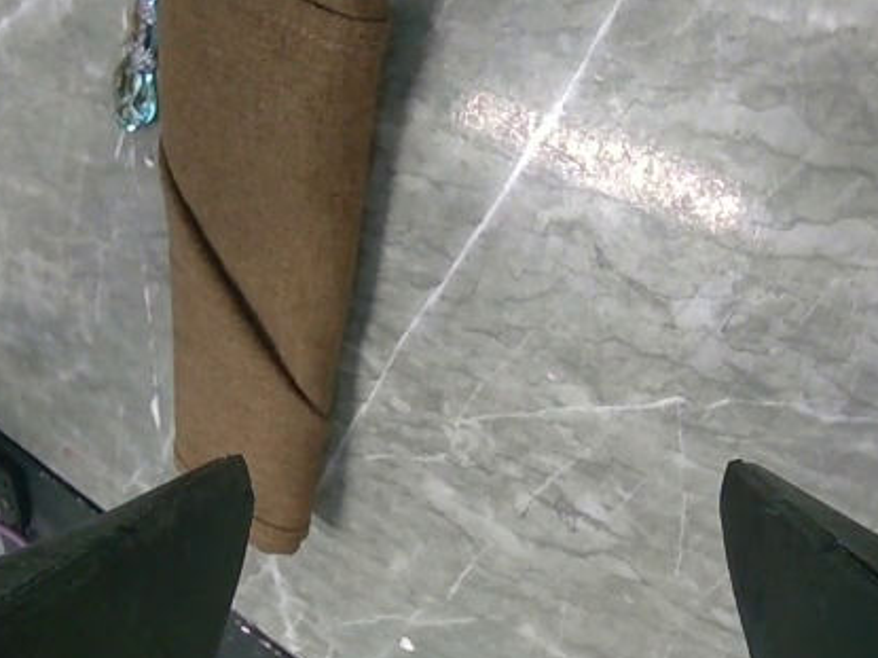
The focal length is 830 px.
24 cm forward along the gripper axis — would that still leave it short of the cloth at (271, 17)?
nope

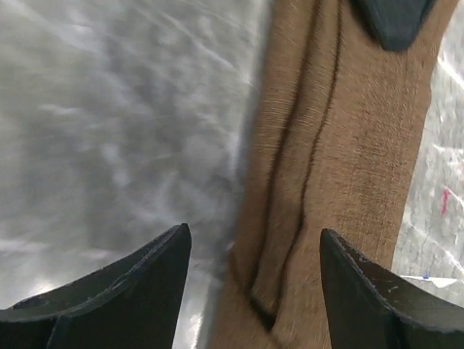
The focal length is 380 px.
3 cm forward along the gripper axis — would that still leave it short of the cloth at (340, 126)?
yep

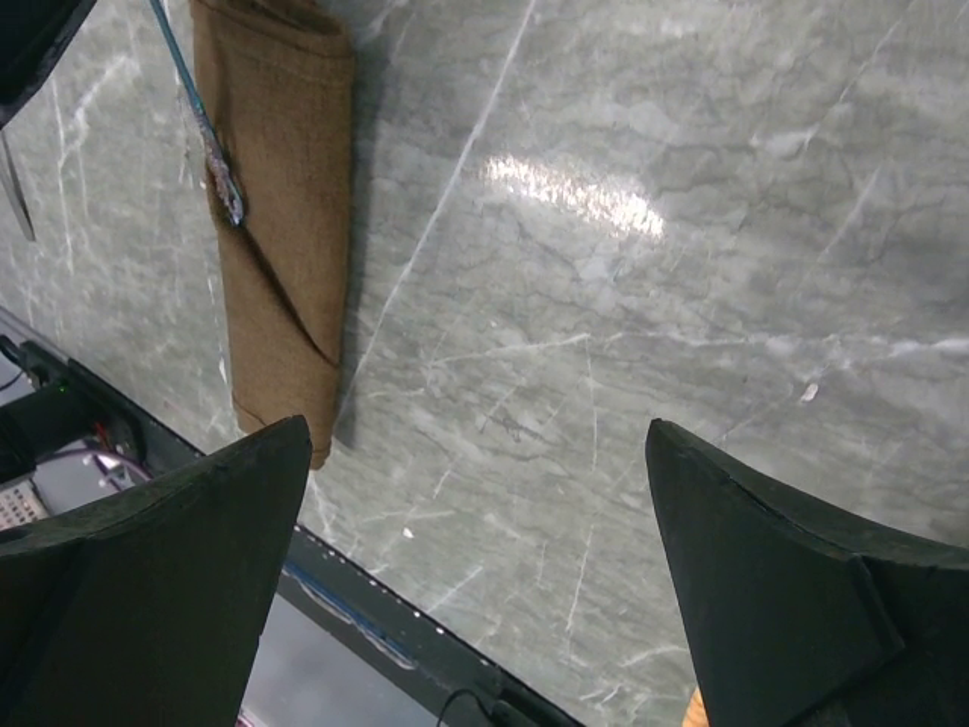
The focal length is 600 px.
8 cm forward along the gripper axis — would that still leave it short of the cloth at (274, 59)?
yep

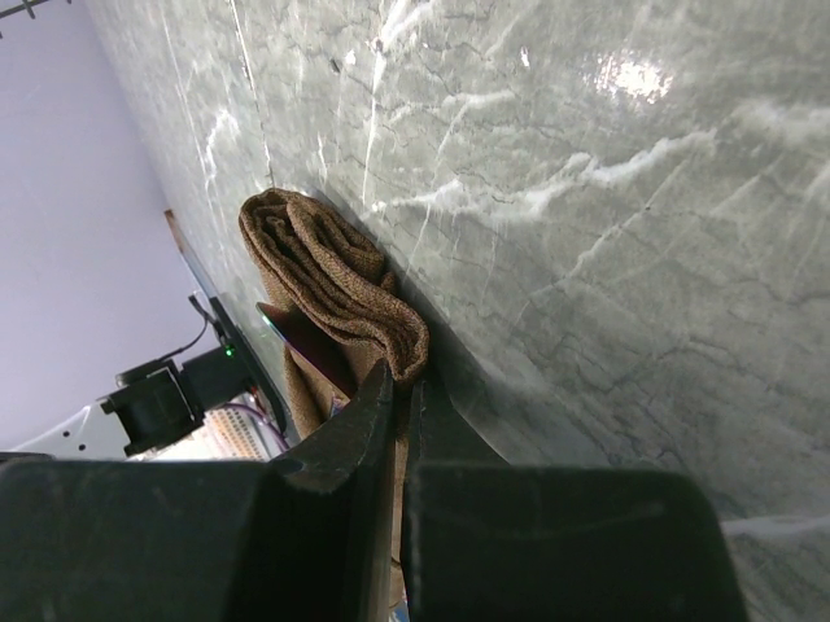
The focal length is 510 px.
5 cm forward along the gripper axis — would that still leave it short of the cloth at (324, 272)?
nope

